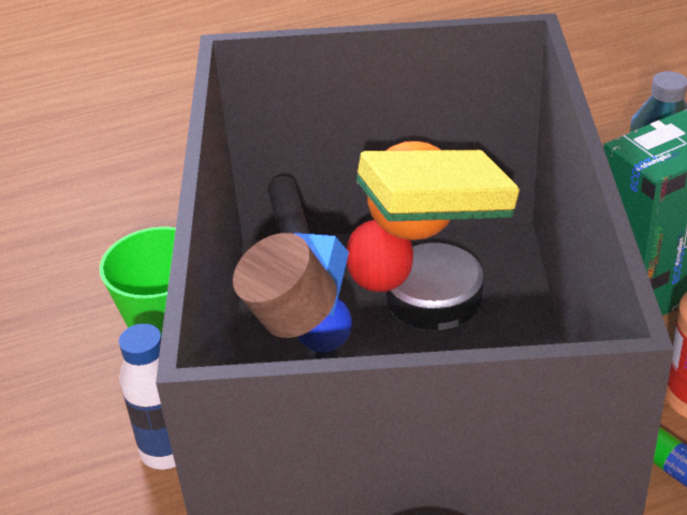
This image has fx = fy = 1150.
Question: Which one's further back, the spot at pixel 459,130 or the sponge located at 436,185?
Answer: spot at pixel 459,130

Question: Camera-wise, the spot at pixel 365,141 or the bottle located at 145,394, which is closer?
Answer: bottle located at 145,394

Question: What is the depth value of the spot at pixel 551,497? (in m)
Answer: 0.745

Question: Estimate depth: the spot at pixel 86,79. (in m)
Answer: 1.345

Question: Tell me the distance from the camera to the can located at 438,289. (in m)
Answer: 0.979

Question: Camera-to-spot at pixel 626,60 range? (in m)
Answer: 1.312

Question: Estimate how far from the lens the cylinder located at 284,285 is. (in m)
Answer: 0.745

Question: Checking: how far is the spot at pixel 583,490 from my camera right now? (in m)
Answer: 0.741

